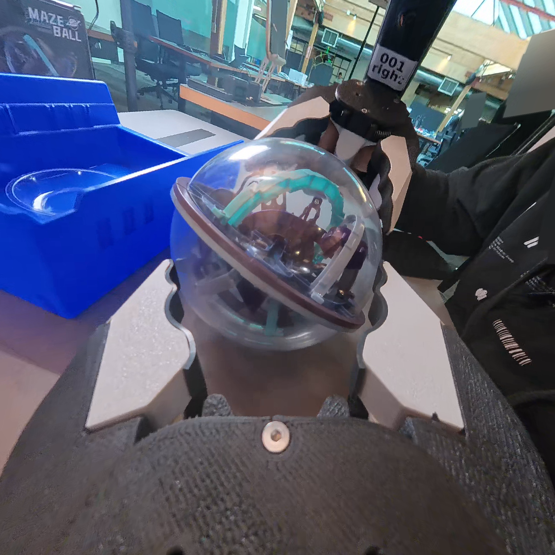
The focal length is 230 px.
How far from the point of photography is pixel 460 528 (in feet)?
0.128

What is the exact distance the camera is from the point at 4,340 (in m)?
0.157

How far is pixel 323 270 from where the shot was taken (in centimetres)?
11.7

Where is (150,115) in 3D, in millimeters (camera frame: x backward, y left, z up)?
(-617, 338, 430)

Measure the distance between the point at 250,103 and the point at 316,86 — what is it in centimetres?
79.1

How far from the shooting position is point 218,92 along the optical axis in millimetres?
719

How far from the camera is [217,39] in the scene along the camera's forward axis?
4.235 metres

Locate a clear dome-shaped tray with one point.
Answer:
(51, 192)

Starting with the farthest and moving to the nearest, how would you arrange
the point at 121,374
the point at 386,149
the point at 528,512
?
the point at 386,149 → the point at 121,374 → the point at 528,512

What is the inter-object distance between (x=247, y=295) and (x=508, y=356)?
269mm

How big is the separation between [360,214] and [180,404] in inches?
4.83

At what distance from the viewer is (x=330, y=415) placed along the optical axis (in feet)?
0.190

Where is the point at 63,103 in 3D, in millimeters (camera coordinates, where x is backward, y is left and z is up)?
(-284, 261, 212)

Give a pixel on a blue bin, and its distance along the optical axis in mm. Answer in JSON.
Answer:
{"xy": [90, 240], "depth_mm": 157}

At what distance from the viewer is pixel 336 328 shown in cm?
11.3

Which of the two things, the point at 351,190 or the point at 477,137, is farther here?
the point at 477,137

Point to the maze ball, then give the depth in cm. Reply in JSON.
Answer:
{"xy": [270, 240], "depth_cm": 11.5}

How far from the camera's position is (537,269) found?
233 mm

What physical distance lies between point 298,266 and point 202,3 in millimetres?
6463

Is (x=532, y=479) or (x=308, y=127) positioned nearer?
(x=532, y=479)
